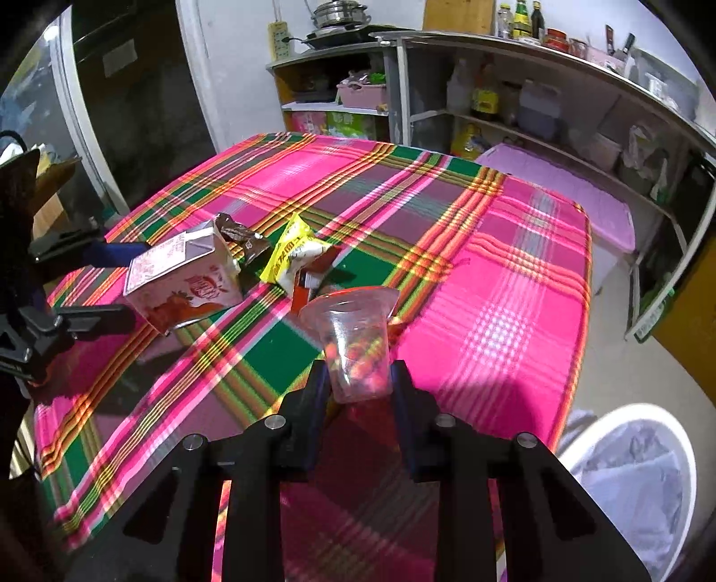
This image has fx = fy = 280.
Question: 10 cm — is the surface at (459, 177) closer than that to the camera? Reply YES or NO.
Answer: NO

Question: How far is the surface at (482, 84) from the surface at (544, 286), in centimeters?
Answer: 103.3 cm

Question: Estimate the distance between the camera and the surface at (544, 286). Measure in centimeters.
Answer: 15.7 cm

Question: Tell me which of the surface at (273, 147) and the surface at (482, 84) is more distant from the lens.
Answer: the surface at (482, 84)

